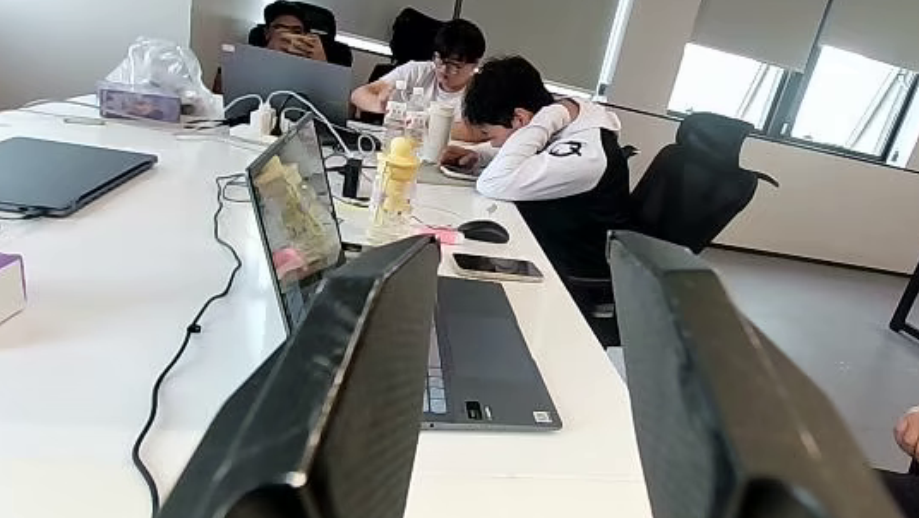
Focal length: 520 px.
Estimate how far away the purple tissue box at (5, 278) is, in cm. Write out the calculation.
Physical size ~ 6.9 cm
Edges: (5, 254), (5, 321)
Apparent size = 321 - 254 = 67 px
Depth = focal length * physical size / apparent size = 520 * 6.9 / 67 = 53.6 cm
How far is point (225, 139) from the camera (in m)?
1.325
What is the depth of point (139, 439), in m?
0.426
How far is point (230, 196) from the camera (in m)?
0.973
